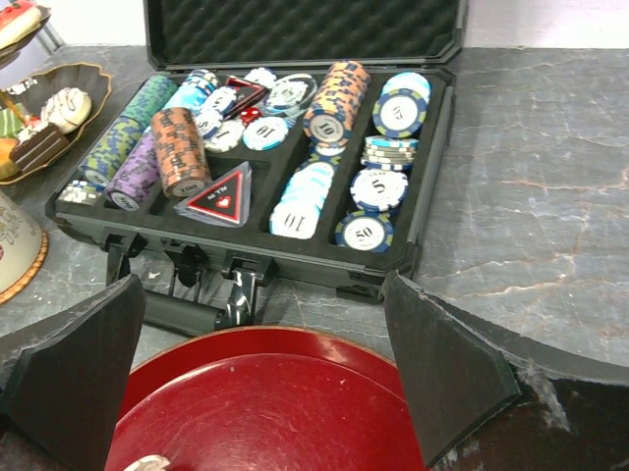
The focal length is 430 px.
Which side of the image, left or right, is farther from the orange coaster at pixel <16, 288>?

right

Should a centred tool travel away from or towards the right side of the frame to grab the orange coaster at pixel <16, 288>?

away from

